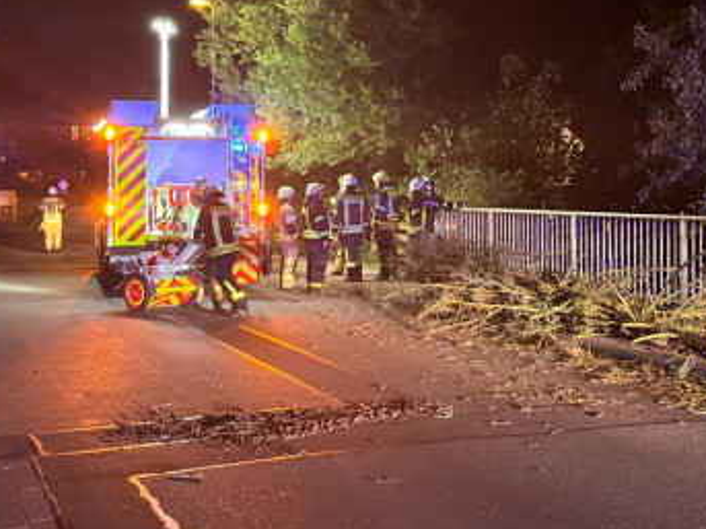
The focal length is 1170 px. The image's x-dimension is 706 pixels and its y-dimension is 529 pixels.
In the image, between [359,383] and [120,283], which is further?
[120,283]

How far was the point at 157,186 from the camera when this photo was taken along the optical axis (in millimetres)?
17665

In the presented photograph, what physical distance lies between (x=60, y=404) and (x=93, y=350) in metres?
2.74

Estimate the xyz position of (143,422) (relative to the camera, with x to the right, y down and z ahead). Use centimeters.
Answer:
(-157, 118, 880)

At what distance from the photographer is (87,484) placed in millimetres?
7224

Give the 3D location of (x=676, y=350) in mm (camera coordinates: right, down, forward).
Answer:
(3092, 824, 11222)

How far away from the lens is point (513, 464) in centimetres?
756

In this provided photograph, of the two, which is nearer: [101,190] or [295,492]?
[295,492]

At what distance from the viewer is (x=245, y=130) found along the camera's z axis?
702 inches

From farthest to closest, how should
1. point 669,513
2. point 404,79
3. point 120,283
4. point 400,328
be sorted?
point 404,79 > point 120,283 > point 400,328 > point 669,513

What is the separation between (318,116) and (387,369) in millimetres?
14189

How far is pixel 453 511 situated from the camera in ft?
21.4

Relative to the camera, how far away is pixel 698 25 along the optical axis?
13.8m

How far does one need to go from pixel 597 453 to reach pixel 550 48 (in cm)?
1484

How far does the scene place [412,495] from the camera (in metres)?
6.88

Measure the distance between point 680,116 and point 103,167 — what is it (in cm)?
862

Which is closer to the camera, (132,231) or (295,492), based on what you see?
(295,492)

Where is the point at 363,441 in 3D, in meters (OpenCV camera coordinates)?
(0.07, 1.23, 8.24)

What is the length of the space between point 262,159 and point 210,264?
12.3 ft

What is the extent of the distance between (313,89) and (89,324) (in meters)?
10.8

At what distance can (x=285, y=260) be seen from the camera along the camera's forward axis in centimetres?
1861

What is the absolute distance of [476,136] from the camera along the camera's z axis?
21897 mm

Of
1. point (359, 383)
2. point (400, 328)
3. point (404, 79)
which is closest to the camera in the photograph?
point (359, 383)
